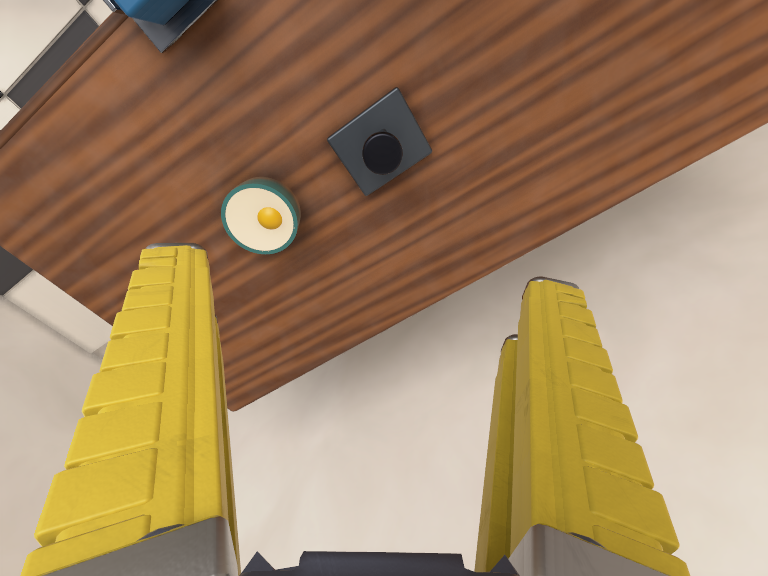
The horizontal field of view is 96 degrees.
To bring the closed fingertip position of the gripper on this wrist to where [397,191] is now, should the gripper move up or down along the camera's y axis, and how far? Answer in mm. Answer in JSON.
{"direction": "up", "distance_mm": 158}

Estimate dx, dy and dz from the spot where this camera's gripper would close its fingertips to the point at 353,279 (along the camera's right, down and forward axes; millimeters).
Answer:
(-49, -22, 478)

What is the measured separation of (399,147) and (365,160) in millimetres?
46

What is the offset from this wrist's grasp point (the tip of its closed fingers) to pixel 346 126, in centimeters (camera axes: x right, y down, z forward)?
(-4.6, -23.1, 33.6)

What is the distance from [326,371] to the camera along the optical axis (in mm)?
1208

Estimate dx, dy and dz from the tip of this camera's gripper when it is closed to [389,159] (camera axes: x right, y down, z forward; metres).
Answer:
(0.013, -0.173, 0.302)

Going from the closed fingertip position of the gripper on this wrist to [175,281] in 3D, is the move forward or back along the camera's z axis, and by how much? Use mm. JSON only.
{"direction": "back", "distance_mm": 42}

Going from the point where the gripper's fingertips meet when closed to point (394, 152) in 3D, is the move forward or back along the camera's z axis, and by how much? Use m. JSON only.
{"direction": "forward", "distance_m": 0.298}

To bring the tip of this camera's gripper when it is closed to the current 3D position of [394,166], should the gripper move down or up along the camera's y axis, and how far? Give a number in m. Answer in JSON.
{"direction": "up", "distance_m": 0.165}

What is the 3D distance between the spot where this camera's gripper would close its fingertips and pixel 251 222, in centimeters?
42.0

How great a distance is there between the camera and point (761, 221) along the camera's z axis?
71.4cm

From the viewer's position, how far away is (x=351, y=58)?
451 mm

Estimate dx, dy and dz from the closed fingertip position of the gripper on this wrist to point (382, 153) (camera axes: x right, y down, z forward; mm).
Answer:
(4, -179, 297)

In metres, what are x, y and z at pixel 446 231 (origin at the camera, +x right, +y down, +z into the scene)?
(0.105, -0.095, 0.585)

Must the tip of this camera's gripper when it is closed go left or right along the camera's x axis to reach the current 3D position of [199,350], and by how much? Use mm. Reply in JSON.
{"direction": "left", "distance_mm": 38}

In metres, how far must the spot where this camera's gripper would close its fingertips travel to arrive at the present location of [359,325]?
0.539

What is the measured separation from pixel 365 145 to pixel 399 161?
0.048 m

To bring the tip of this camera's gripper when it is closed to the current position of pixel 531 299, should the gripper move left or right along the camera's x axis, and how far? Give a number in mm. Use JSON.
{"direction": "right", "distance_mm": 59}

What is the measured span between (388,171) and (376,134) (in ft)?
0.155

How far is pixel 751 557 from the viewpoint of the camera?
41.6 centimetres
